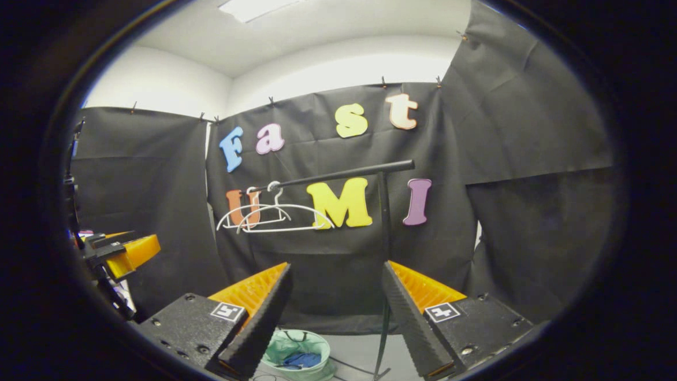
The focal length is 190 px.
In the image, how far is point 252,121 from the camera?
45.76 inches

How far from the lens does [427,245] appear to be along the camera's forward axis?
93.3cm

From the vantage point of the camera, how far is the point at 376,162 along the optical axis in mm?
1007

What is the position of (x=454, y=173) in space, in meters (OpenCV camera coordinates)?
(0.660, -0.114, 0.899)

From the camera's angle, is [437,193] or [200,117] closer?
[437,193]

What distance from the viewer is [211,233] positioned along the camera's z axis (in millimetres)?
1039

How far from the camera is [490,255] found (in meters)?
0.68

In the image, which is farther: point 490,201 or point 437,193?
point 437,193

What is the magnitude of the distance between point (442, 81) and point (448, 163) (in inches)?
23.57

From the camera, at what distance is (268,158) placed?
1.13 m

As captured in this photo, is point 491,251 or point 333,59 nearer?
point 491,251

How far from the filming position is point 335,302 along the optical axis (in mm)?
1013

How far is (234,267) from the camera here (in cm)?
104.7

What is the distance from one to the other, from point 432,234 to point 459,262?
28.4 centimetres

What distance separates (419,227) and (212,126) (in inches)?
67.25

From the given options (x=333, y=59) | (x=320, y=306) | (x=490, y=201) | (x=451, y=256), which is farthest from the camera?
(x=333, y=59)

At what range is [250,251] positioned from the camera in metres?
1.05

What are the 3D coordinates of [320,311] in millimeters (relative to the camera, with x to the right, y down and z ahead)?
(-123, 964, 1036)

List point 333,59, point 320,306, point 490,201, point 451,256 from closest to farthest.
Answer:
point 490,201
point 451,256
point 320,306
point 333,59

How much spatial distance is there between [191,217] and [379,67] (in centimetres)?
195.6

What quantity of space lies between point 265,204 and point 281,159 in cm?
33.3

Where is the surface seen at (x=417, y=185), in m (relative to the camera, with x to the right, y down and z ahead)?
(0.431, -0.033, 0.941)

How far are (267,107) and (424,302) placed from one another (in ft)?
4.72
